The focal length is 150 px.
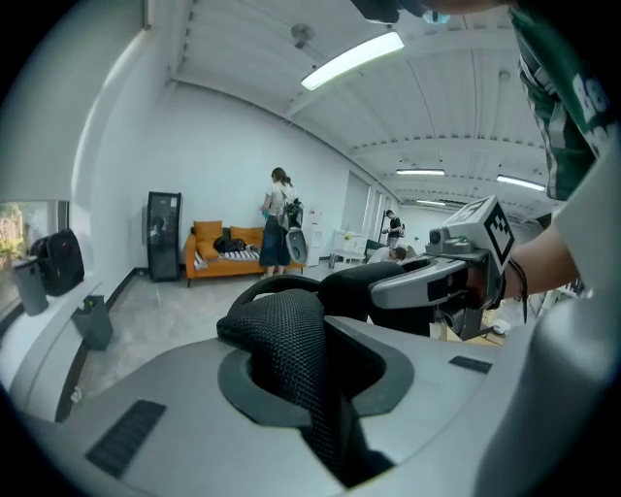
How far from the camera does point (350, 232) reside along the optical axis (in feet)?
13.84

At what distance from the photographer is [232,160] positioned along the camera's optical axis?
2.13 meters

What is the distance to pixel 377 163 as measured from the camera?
4.29m

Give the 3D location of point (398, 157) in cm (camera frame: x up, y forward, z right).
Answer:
(254.4, 354.4, 253.2)

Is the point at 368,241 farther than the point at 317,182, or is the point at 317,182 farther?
the point at 368,241

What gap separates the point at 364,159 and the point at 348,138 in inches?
50.66

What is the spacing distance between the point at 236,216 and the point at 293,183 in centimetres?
140.4

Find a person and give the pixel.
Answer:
(277, 227)

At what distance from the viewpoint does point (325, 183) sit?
365.1 cm

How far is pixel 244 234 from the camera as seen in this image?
236.1 cm

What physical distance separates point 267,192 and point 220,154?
3.794 ft

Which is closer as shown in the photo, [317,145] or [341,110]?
[341,110]

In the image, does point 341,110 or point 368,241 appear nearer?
point 341,110

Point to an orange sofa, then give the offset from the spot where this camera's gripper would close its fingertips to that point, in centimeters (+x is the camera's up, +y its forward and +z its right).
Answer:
[219,254], offset (-8.6, 164.7, -123.5)

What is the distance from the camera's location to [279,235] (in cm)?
201.8

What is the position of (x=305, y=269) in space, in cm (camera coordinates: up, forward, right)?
(-55.0, 317.4, -14.7)

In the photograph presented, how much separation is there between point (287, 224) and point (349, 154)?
127.67 inches

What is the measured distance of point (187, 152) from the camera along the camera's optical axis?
162.4 centimetres

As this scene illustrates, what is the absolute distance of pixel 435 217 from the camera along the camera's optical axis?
562.5 cm
